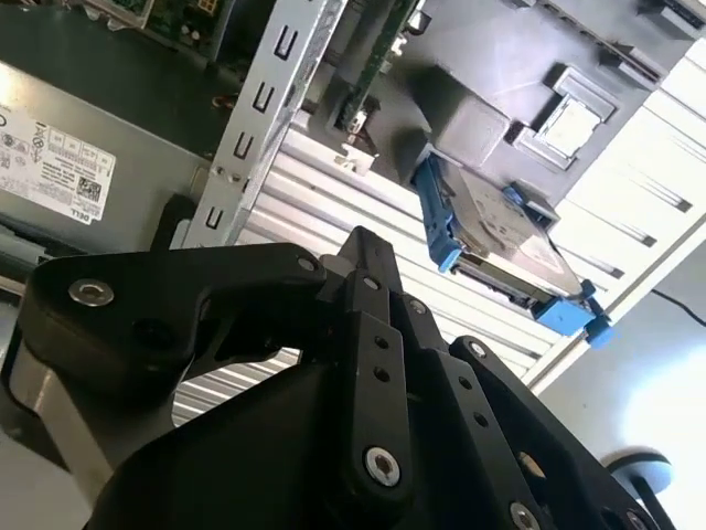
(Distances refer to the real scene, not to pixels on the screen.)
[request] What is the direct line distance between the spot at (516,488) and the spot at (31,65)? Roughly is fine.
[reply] 24 cm
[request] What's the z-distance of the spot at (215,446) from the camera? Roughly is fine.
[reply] 6 cm
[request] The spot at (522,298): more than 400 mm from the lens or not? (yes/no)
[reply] no
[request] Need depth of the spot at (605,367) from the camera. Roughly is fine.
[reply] 124 cm
